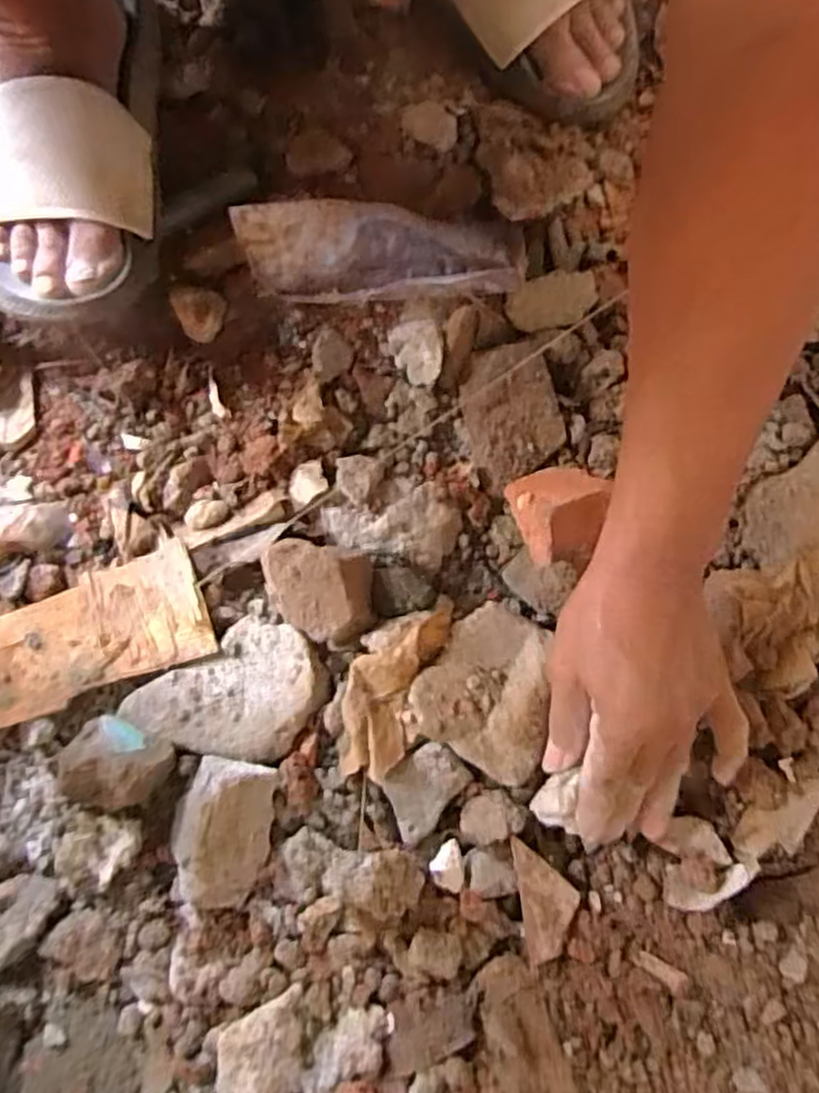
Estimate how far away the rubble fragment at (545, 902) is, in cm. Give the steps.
Edges: (517, 838), (535, 967)
Physical size ≈ 6.9 cm
Apparent size = √((535 - 517)² + (967 - 838)²) = 130 px
Focal length ≈ 730 px
Depth = focal length × physical size / apparent size = 730 × 6.9 / 130 = 38.7 cm
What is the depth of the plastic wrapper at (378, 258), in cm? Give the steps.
Edges: (244, 257), (523, 240)
Physical size ≈ 17.1 cm
Apparent size = √((523 - 244)² + (257 - 240)²) = 280 px
Depth = focal length × physical size / apparent size = 730 × 17.1 / 280 = 44.6 cm
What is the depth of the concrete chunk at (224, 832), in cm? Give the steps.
Edges: (235, 761), (208, 910)
Physical size ≈ 8.2 cm
Apparent size = √((235 - 208)² + (910 - 761)²) = 151 px
Depth = focal length × physical size / apparent size = 730 × 8.2 / 151 = 39.6 cm
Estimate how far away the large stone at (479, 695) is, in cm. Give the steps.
Edges: (543, 629), (460, 758)
Physical size ≈ 8.5 cm
Apparent size = √((543 - 460)² + (758 - 629)²) = 153 px
Depth = focal length × physical size / apparent size = 730 × 8.5 / 153 = 40.6 cm
